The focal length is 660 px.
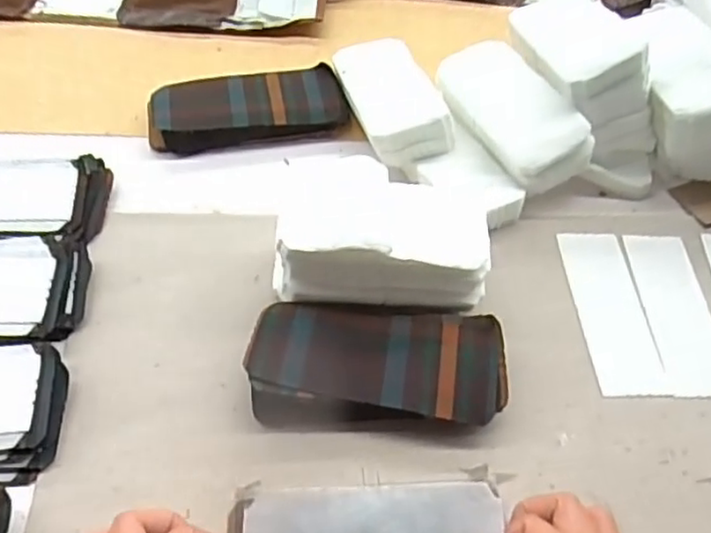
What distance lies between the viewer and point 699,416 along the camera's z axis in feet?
1.508

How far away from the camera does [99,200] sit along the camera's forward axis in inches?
21.00

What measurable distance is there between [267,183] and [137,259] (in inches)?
5.03

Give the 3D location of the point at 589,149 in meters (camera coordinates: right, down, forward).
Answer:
(0.197, -0.099, 0.554)

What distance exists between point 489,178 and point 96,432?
362mm

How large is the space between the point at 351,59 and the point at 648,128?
0.274 m

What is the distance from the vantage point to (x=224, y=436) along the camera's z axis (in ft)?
1.415

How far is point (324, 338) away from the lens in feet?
1.492

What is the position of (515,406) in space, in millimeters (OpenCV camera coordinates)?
(111, 97, 456)

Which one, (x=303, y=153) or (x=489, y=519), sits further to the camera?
(x=303, y=153)

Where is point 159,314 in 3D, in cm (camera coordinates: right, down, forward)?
(-14.5, 3.6, 48.6)

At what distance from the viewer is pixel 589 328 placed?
1.648 feet

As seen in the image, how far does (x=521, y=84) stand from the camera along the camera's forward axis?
56.9cm

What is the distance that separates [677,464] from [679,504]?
0.087 feet

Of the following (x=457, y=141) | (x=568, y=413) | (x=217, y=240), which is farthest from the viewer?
(x=457, y=141)

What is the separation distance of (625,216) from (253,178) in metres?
0.323

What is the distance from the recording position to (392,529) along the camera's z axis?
37.9 centimetres

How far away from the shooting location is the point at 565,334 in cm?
49.8

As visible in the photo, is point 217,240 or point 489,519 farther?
point 217,240

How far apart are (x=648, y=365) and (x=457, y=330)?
0.485 ft

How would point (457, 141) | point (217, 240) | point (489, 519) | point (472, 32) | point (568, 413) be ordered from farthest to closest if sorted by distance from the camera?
point (472, 32) → point (457, 141) → point (217, 240) → point (568, 413) → point (489, 519)

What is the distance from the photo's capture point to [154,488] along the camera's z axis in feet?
1.338
